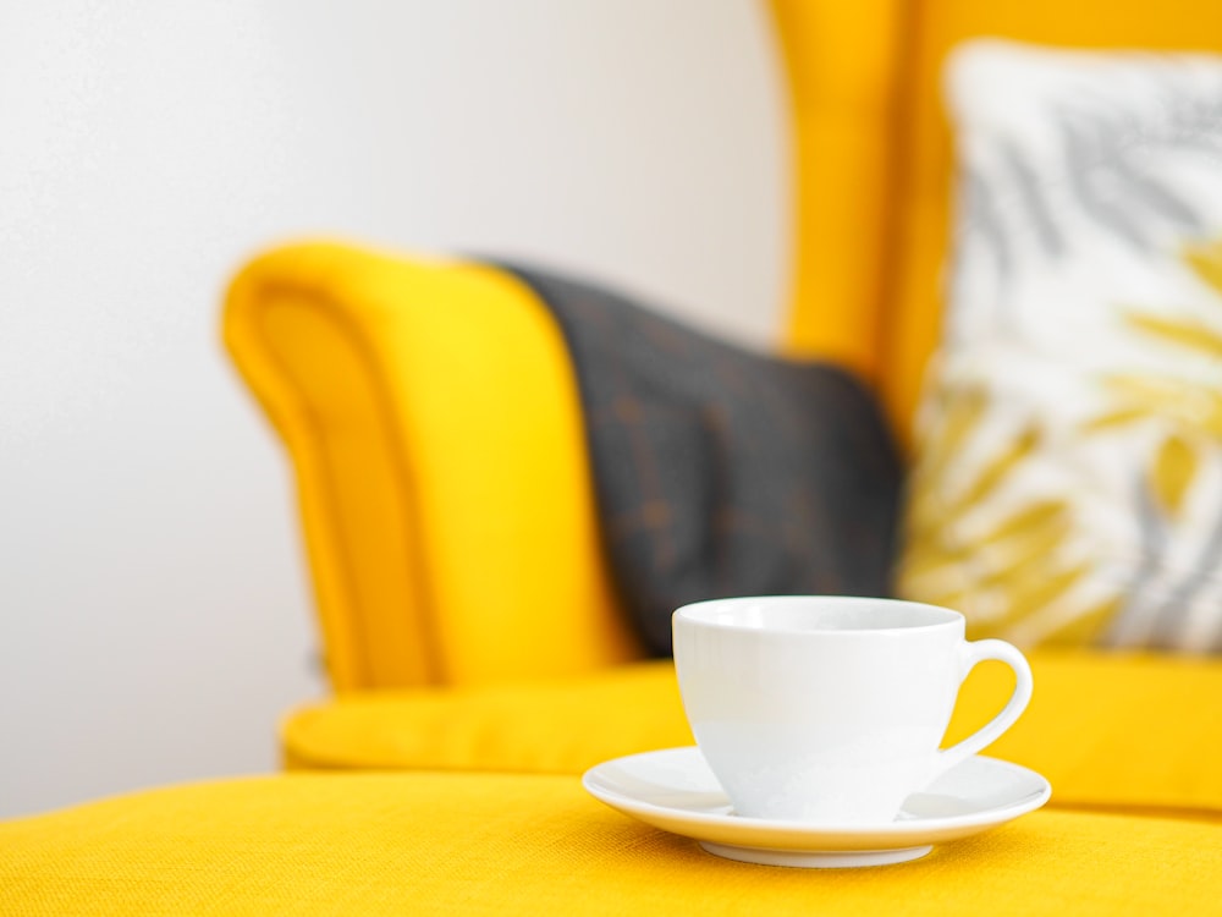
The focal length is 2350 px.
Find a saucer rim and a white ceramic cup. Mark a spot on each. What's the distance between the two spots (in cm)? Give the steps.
Saucer rim: at (809, 829), depth ≈ 71.2 cm
White ceramic cup: at (829, 701), depth ≈ 74.3 cm
Gap across the image ≈ 3.7 cm
Depth gap = 74.3 − 71.2 = 3.1 cm
Straight-line distance = √(gap across the image² + depth gap²) = √(3.7² + 3.1²) = 4.8 cm
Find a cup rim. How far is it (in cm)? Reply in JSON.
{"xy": [708, 609], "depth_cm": 79.0}
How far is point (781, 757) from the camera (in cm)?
75.2
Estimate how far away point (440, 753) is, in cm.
106.7
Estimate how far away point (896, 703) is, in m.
0.746
